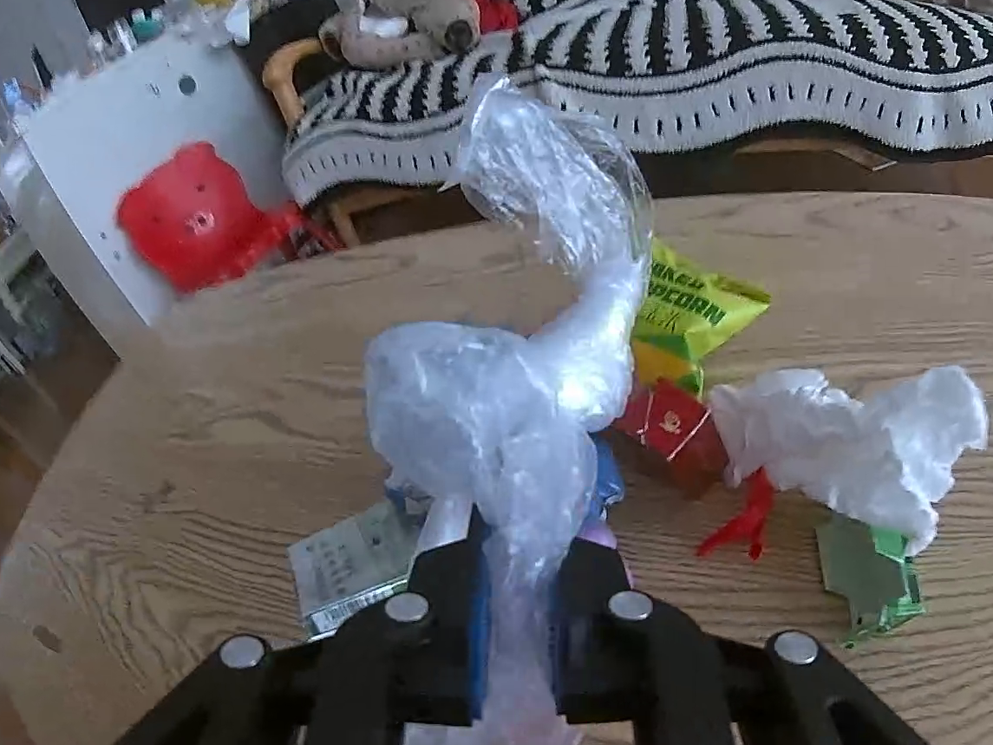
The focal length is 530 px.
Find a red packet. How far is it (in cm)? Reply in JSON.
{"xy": [670, 428], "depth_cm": 17.8}
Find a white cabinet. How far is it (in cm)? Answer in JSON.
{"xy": [115, 153], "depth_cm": 96.4}
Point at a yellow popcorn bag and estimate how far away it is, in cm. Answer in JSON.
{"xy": [696, 315], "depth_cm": 22.8}
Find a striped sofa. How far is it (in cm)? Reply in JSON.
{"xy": [731, 40], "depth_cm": 63.5}
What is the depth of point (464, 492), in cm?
10.0
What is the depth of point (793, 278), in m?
0.286
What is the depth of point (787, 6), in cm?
64.1
